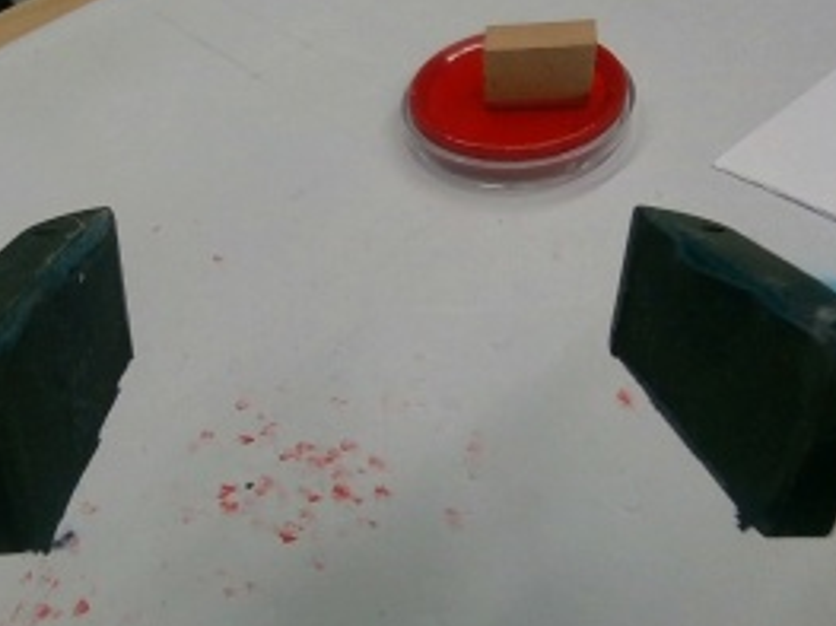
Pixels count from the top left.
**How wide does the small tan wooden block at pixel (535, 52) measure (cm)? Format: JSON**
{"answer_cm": 3.4}

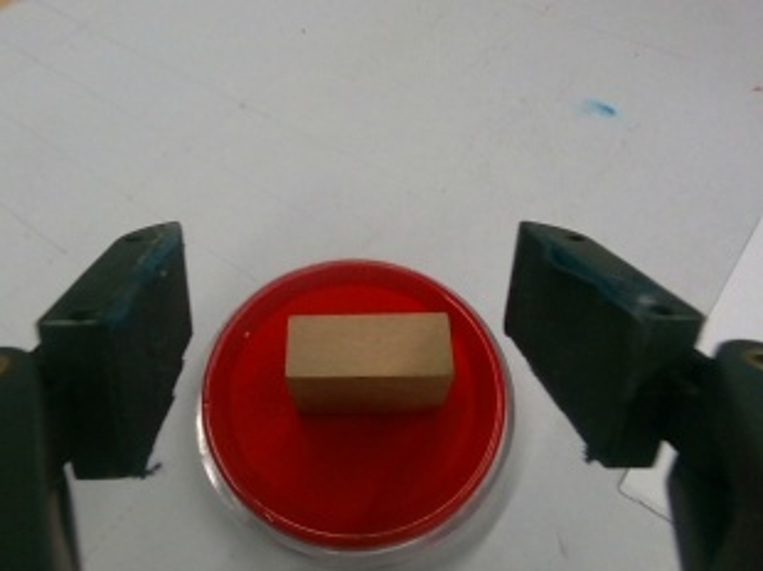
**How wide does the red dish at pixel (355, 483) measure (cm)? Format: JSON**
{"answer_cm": 7.5}

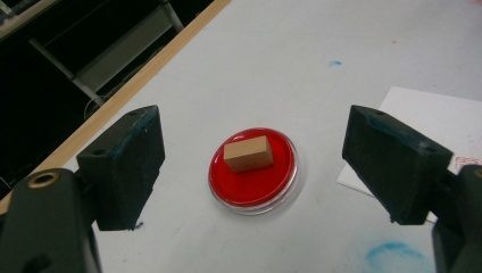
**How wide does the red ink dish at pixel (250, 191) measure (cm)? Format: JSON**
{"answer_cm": 7.7}

